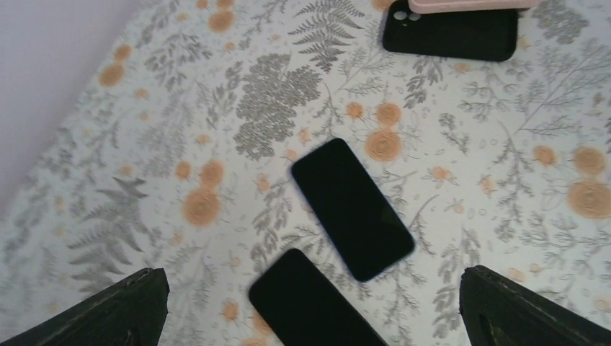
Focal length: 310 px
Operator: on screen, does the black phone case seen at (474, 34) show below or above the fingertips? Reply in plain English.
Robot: In the camera image, the black phone case seen at (474, 34) is above the fingertips.
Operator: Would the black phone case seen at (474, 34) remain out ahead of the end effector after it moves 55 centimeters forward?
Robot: No.
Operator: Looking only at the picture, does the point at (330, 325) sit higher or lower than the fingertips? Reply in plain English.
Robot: In the picture, the point at (330, 325) appears lower than the fingertips.
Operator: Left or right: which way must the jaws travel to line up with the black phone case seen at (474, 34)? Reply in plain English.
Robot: The black phone case seen at (474, 34) is positioned to the gripper's right.
